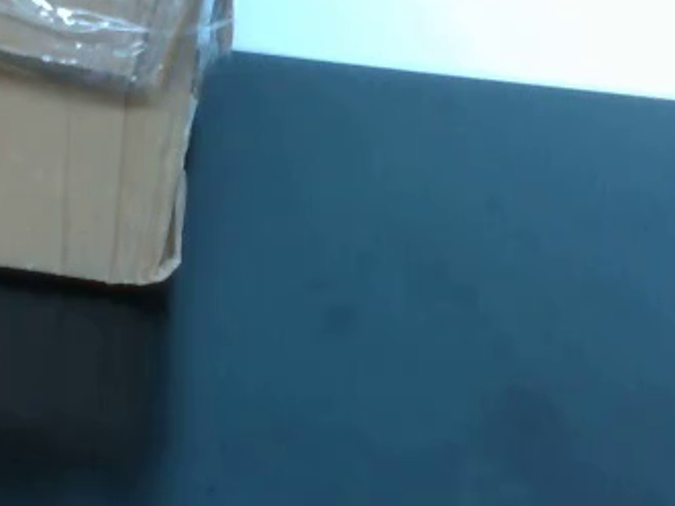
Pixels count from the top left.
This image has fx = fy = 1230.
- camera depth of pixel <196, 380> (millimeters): 453
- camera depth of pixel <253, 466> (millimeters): 424
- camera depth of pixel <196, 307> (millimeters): 487
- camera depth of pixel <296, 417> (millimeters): 449
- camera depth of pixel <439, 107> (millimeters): 660
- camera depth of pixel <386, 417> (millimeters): 459
